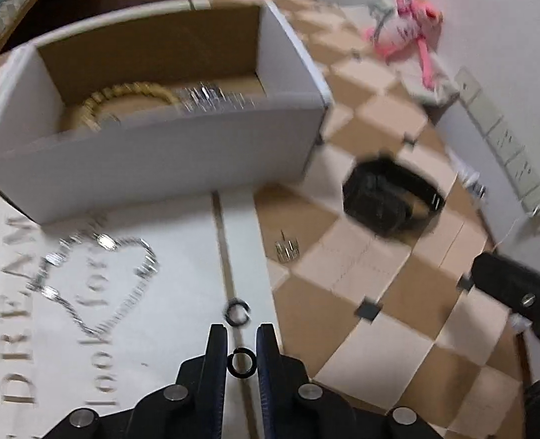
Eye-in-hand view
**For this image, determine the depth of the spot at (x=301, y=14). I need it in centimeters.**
~31.7 cm

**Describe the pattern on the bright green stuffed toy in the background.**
The toy there is pink, not green.

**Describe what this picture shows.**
An open white-sided box with a brown interior sits on a tabletop beside a silver-colored chain, a few small items and a curved black object, with dark gripper parts at the bottom and a pink toy in the background.

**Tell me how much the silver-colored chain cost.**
Can't tell its price from the photo.

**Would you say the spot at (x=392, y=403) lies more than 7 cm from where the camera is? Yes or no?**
yes

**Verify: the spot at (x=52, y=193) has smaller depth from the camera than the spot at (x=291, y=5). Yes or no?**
yes

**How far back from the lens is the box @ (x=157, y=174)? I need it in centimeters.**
~15.5 cm

